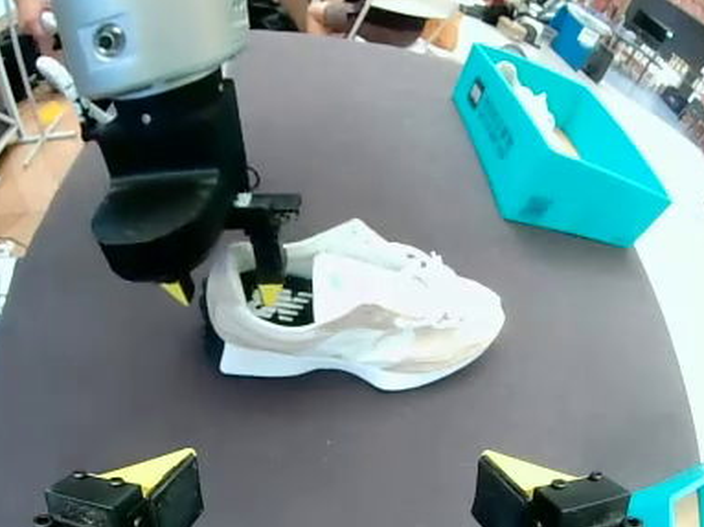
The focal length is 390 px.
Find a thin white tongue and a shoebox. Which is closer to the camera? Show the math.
Thin white tongue: at (346, 283), depth ≈ 31.1 cm
Shoebox: at (600, 195), depth ≈ 45.6 cm
Compare the depths: 31.1 < 45.6
Closer to the camera: thin white tongue
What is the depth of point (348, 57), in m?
0.707
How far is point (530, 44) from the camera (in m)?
3.596
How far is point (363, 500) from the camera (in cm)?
31.3
